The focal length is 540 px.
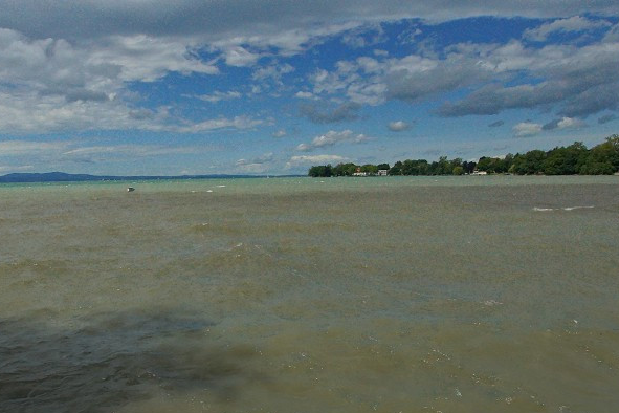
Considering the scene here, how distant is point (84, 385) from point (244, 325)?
270 cm

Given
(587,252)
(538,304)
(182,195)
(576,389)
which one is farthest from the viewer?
(182,195)

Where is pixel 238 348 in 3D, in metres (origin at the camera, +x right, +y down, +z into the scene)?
(-0.91, 1.79, 6.58)

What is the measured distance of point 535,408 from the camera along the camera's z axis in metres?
5.17

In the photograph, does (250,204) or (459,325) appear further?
(250,204)

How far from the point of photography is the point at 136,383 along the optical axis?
5380mm

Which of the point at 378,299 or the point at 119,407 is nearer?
the point at 119,407

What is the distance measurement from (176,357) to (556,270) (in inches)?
348

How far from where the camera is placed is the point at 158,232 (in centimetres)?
2008

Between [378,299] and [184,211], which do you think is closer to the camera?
[378,299]

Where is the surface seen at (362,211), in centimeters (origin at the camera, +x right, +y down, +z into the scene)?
(284, 33, 3131)

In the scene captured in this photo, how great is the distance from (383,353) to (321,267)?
19.3ft

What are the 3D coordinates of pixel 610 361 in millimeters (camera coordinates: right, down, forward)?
(3268, 1736, 6504)

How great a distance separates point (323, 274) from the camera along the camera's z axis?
11522 millimetres

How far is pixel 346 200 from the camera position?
44856mm

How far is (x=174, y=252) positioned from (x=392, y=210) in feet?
63.4

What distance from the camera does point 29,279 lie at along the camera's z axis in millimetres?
10508

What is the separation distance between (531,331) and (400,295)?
8.00ft

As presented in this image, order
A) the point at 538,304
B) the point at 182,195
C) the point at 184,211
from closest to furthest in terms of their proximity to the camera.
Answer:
the point at 538,304, the point at 184,211, the point at 182,195

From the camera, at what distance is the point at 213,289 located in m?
9.76

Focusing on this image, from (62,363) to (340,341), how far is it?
3435 millimetres

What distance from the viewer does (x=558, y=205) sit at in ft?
111

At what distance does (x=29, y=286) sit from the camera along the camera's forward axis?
9861 mm
